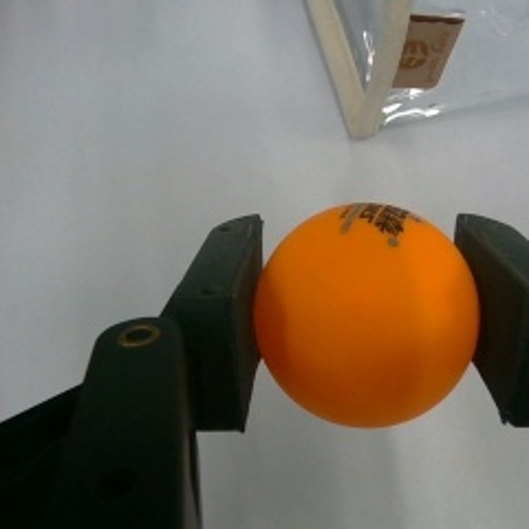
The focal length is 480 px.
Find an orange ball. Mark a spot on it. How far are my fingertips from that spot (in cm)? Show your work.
Where the fingertips would meet: at (363, 292), depth ≈ 11.2 cm
Orange ball: at (369, 311), depth ≈ 8.2 cm
Forward = object depth − fingertip depth = 8.2 − 11.2 = -3.0 cm
Right of the fingertips ≈ -0.1 cm
Down from the fingertips ≈ 0.2 cm
Distance = √(forward² + right² + down²) = √((-3.0)² + (-0.1)² + 0.2²) = 3.0 cm
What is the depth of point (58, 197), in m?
0.203
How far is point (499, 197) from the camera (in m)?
0.188
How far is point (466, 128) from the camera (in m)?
0.195
